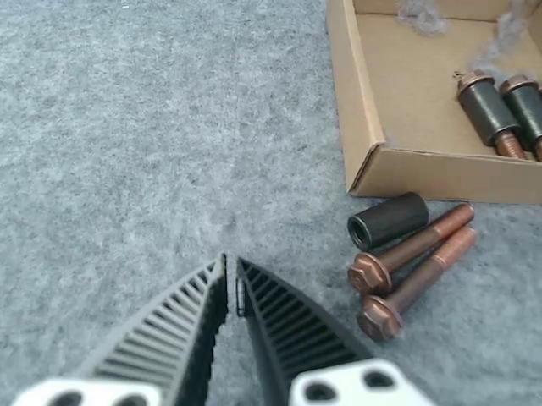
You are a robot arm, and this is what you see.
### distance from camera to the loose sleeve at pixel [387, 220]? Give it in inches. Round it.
7 inches

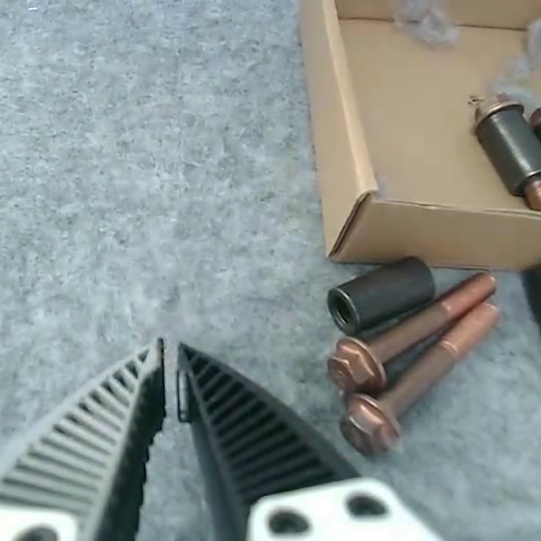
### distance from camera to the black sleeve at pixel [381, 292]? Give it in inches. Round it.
7 inches

